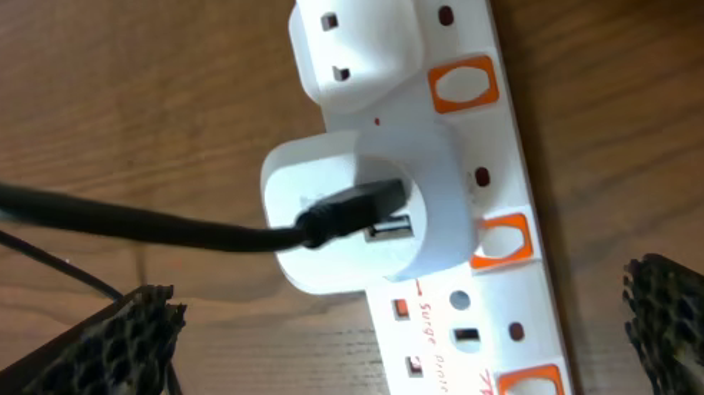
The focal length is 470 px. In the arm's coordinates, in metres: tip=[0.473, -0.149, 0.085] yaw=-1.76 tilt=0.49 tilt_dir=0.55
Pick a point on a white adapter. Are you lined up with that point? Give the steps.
White adapter: pixel (408, 248)
Going straight down, the gripper lands at: (426, 258)
Gap right in the image ≈ -0.005 m
Gap up in the image ≈ 0.003 m
Image right, in the arm's axes = (cos(yaw), sin(yaw)) = (cos(-1.76), sin(-1.76)) = (-0.188, -0.982)
Image up, in the arm's axes = (-sin(yaw), cos(yaw)) = (0.982, -0.188)
Move = gap right × image right + gap up × image up = -0.005 × (-0.188, -0.982) + 0.003 × (0.982, -0.188) = (0.004, 0.004) m
New position = tip + move = (0.473, -0.149) + (0.004, 0.004) = (0.477, -0.145) m
Length of the move = √(0.004² + 0.004²) = 0.006 m
Lined up (within 0.02 m)? 0.006 < 0.02, so yes
